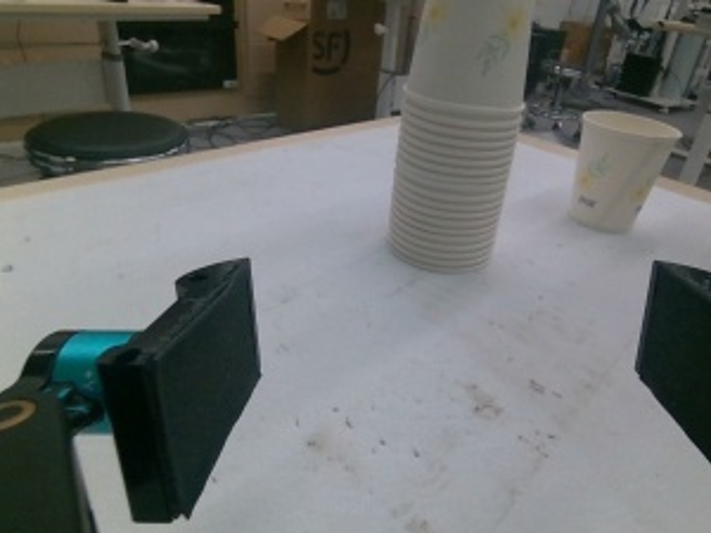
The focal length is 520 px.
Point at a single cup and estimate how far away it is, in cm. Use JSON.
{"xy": [622, 169], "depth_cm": 38.1}
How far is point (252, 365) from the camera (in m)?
0.10
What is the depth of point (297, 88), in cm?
252.5
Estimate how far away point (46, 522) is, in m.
0.05
